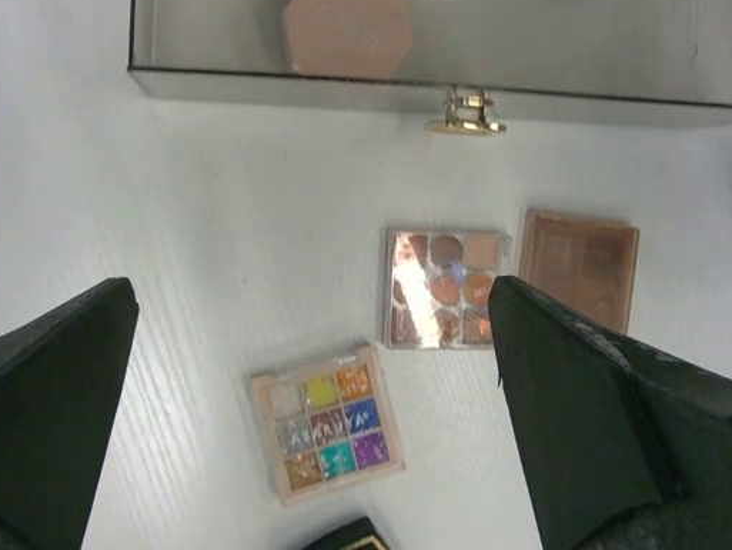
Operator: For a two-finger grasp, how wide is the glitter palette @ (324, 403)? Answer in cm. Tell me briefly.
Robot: Something like 6.8 cm.
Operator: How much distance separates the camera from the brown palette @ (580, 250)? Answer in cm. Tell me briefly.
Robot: Looks like 35.6 cm.
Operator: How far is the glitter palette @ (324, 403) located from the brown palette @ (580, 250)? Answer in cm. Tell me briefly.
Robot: Looks like 17.0 cm.
